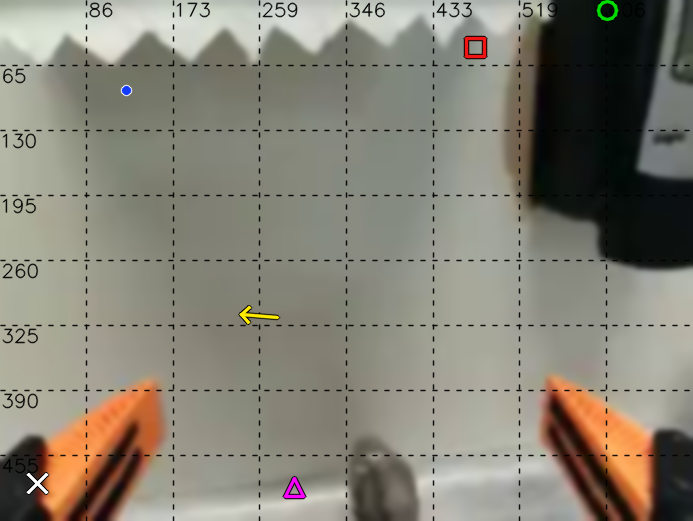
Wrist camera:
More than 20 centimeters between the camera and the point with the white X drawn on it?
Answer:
nope
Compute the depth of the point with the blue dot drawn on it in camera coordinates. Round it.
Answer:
I'd estimate 33 centimeters.
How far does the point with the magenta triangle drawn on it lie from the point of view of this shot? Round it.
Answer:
It's roughly 45 centimeters from the lens.
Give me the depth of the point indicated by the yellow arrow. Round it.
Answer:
Maybe 40 centimeters.
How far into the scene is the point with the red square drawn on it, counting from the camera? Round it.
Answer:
Somewhere near 35 centimeters.
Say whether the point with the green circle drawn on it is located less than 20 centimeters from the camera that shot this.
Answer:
nope
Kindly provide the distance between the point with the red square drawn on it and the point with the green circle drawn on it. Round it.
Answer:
Approximately 9 centimeters.
